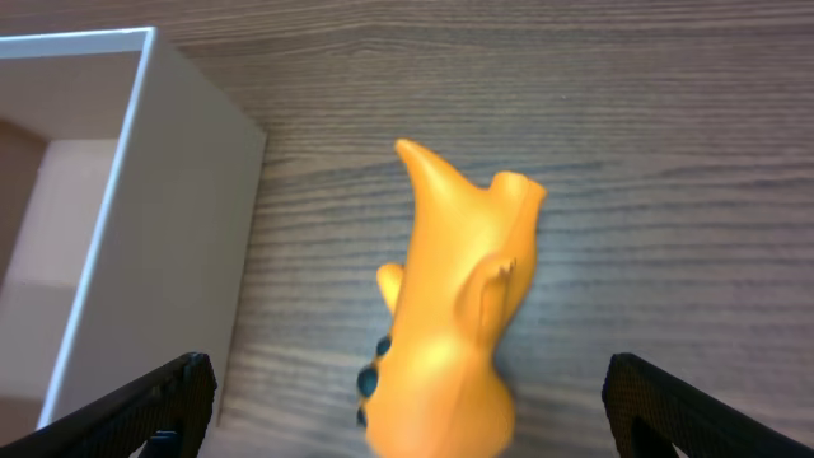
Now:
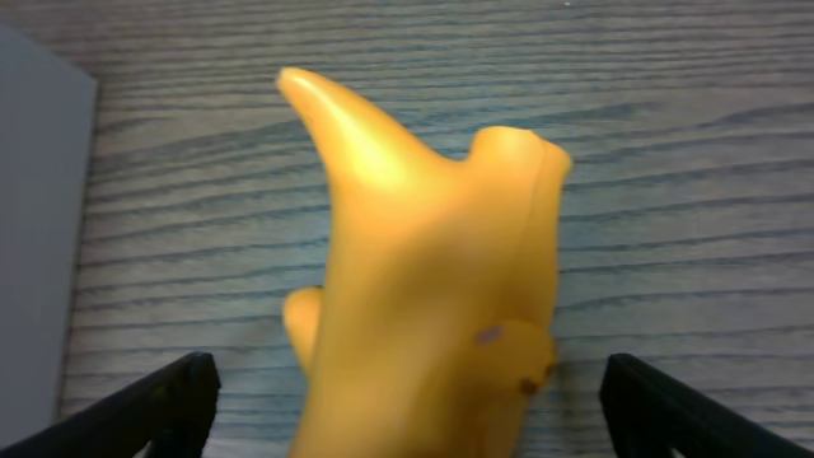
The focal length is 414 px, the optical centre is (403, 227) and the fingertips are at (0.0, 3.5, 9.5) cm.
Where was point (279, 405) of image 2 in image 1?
[368, 335]
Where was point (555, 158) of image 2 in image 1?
[535, 190]
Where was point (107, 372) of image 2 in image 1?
[264, 310]
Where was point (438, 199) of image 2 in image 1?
[471, 205]
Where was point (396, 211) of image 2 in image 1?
[449, 210]
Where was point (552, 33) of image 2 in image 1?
[552, 115]
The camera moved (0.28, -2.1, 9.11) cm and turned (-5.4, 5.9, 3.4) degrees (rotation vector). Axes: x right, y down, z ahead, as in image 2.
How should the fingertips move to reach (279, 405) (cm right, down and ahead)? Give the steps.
Same point in image 1: (368, 335)
Lens distortion: small
Corrected for the turn = (368, 335) rotated by (5.4, -5.9, -3.4) degrees = (331, 298)
Shift in y = 298 - 405 = -107 px
Pixels from centre = 298 - 227 = 71 px
Depth = (focal length × move down - pixels from centre × move ahead) / shift = (414 × (-2.1) - 71 × 9.11) / (-107) = (-869.4 - 646.81) / (-107) = -1516.21 / (-107) = 14.2 cm
Right of the camera = (x - centre x) × depth / focal length = (279 - 403) × 14.2 / 414 = -4.3 cm
Down from the camera = (y - centre y) × depth / focal length = (405 - 227) × 14.2 / 414 = 6.1 cm
Offset = (right, down, depth) - fingertips = (-4.3, 6.1, 14.2) - (0.0, 3.5, 9.5) = (-4.3, 2.6, 4.7) cm
Between the fingers? no
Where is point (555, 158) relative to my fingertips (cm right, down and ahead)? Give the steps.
Same point in image 1: (535, 190)
Lens distortion: small
Corrected for the turn = (535, 190) rotated by (5.4, -5.9, -3.4) degrees = (487, 145)
Shift in x = 487 - 555 = -68 px
Pixels from centre = 487 - 403 = 84 px
Depth = (focal length × move right - pixels from centre × move ahead) / shift = (414 × 0.28 - 84 × 9.11) / (-68) = (115.92 - 765.24) / (-68) = -649.32 / (-68) = 9.5 cm
Right of the camera = (x - centre x) × depth / focal length = (555 - 403) × 9.5 / 414 = 3.5 cm
Down from the camera = (y - centre y) × depth / focal length = (158 - 227) × 9.5 / 414 = -1.6 cm
Offset = (right, down, depth) - fingertips = (3.5, -1.6, 9.5) - (0.0, 3.5, 9.5) = (3.5, -5.1, 0.0) cm
Between the fingers? no
